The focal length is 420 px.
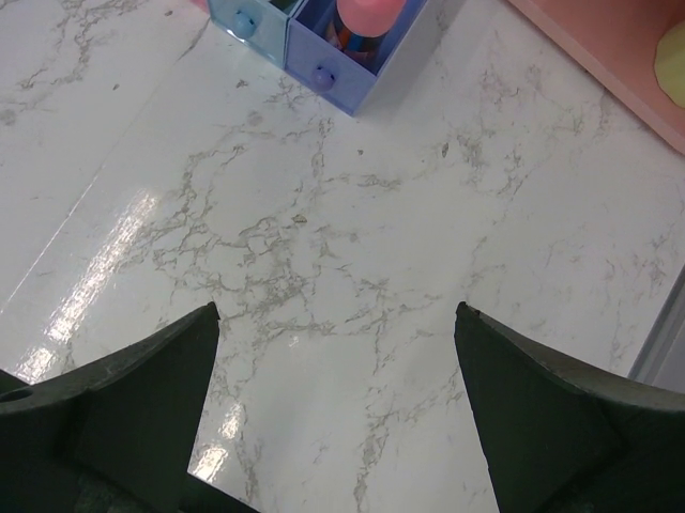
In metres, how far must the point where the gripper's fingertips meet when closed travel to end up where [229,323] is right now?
0.226

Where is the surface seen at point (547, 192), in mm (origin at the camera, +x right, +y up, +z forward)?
(201, 63, 405)

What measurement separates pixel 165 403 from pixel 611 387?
0.325 feet

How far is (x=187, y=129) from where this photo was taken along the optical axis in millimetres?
353

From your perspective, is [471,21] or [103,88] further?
[471,21]

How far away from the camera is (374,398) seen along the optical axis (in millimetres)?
370

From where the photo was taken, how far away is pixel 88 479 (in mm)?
73

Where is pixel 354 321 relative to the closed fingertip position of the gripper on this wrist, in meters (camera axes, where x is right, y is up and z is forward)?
(0.014, -0.035, 0.221)

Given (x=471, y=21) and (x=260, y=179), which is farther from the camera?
(x=471, y=21)

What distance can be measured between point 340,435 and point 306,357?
2.97 inches

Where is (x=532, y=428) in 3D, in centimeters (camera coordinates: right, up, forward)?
(4.1, -3.7, 9.0)

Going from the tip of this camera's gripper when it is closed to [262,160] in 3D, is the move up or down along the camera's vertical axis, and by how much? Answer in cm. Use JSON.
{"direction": "up", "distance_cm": 10.5}

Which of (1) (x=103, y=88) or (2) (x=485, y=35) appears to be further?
(2) (x=485, y=35)

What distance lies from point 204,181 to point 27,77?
0.161 m

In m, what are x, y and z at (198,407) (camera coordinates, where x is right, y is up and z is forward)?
(-0.044, -0.047, 0.129)

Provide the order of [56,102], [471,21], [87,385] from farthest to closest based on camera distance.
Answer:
1. [471,21]
2. [56,102]
3. [87,385]

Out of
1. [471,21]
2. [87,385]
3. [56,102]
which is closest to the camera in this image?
[87,385]

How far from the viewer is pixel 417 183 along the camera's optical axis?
38.4cm

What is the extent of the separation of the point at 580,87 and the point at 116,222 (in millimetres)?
455

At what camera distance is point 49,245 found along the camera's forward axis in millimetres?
333

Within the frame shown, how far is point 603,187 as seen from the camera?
41.6 cm

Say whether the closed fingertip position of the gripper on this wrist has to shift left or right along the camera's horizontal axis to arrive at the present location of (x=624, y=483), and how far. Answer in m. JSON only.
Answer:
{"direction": "right", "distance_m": 0.046}

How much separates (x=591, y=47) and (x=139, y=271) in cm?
45.3

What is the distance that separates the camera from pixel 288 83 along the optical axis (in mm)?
368

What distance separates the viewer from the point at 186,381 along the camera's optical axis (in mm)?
118

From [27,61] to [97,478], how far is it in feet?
1.275

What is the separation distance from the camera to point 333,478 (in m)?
0.362
